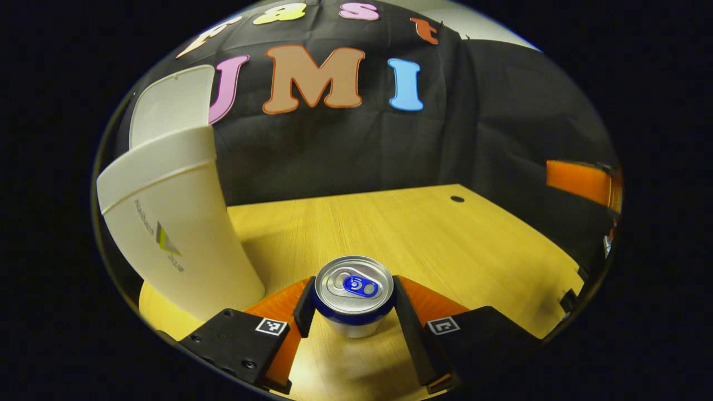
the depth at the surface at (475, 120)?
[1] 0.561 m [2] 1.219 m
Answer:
1
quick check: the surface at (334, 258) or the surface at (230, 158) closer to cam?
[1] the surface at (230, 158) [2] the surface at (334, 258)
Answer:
2
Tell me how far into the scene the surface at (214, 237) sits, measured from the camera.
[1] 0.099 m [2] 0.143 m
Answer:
2
